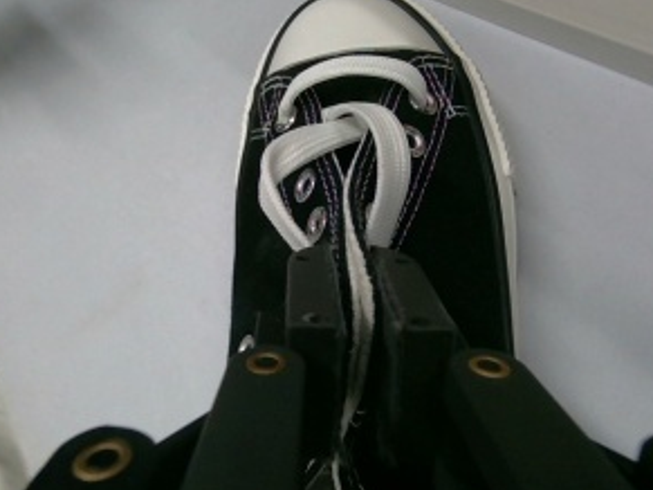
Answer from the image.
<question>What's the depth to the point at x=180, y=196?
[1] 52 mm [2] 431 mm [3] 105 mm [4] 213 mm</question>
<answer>4</answer>
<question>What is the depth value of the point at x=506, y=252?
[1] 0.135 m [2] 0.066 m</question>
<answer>1</answer>
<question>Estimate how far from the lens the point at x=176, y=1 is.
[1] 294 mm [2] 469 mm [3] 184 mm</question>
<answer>1</answer>
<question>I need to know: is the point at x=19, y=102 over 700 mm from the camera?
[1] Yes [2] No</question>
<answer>2</answer>
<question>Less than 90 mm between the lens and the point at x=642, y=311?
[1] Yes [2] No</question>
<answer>2</answer>
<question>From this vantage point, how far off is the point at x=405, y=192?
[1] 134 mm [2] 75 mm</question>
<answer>1</answer>
